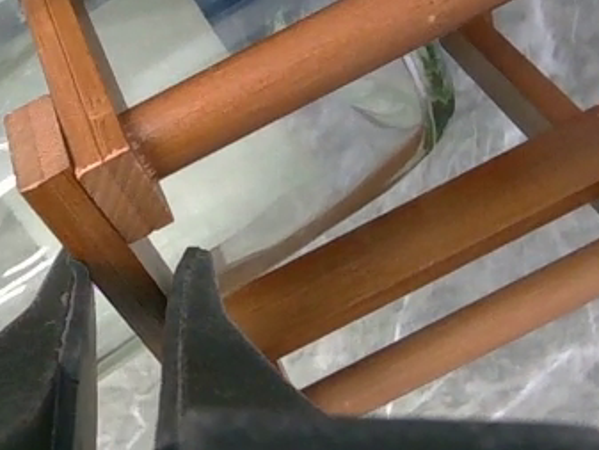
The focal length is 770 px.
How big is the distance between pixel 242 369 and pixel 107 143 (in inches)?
1.62

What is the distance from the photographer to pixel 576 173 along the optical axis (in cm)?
16.7

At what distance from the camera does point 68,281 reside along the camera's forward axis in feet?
0.369

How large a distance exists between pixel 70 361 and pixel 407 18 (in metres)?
0.069

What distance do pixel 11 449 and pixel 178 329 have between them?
0.060 meters

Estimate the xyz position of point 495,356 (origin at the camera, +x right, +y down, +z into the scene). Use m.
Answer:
(0.085, 0.058, 0.371)

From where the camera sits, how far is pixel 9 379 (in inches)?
3.17

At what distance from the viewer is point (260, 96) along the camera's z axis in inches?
4.52

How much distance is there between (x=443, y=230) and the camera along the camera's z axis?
167 mm

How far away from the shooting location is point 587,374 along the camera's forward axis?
0.376 m

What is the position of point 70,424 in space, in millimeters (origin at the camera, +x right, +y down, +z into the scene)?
(-20, 18, 67)

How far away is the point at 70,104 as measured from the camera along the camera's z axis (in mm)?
115

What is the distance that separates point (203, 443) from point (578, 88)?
359 millimetres

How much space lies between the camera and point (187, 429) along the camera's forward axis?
35 millimetres

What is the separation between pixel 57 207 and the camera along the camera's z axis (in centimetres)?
11.2

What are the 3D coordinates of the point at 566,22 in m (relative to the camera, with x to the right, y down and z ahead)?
(0.116, -0.090, 0.359)
